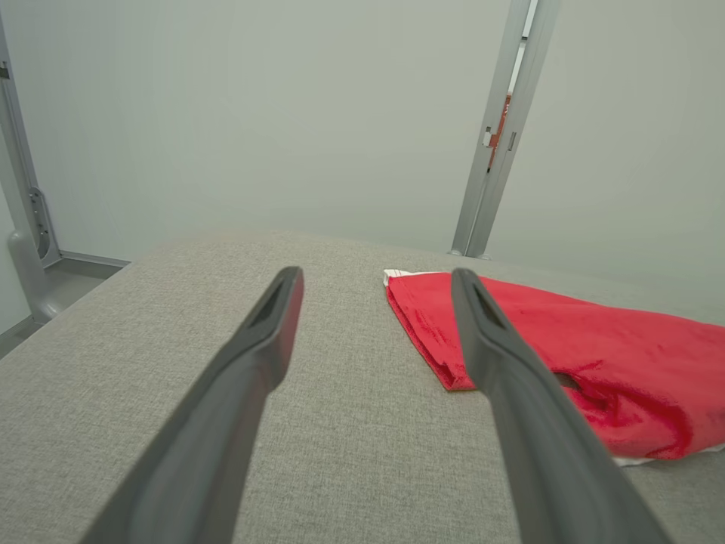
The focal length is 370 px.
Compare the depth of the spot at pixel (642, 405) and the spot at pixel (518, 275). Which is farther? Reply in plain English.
The more distant is the spot at pixel (518, 275).

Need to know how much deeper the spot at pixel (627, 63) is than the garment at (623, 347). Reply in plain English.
Around 332 mm deeper.

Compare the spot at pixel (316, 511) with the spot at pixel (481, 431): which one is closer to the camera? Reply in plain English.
Closer: the spot at pixel (316, 511)

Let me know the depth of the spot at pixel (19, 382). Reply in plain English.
Close to 259 mm.

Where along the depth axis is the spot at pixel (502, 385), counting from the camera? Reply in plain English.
About 75 mm from the camera.

